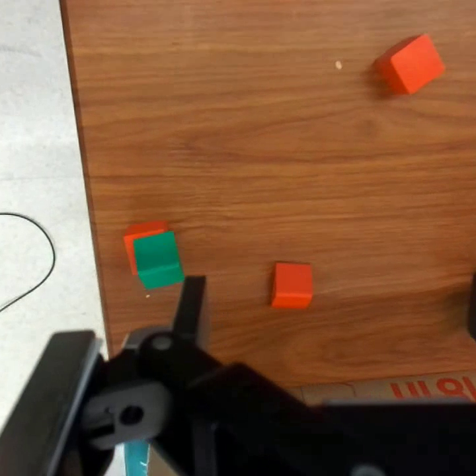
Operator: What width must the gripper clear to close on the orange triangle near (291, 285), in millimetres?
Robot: It measures about 33 millimetres.
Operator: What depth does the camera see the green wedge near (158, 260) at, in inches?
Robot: Looks like 13.4 inches.
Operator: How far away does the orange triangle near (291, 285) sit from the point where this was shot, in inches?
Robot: I'd estimate 15.1 inches.
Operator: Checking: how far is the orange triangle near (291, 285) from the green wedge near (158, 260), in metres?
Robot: It comes to 0.108 metres.
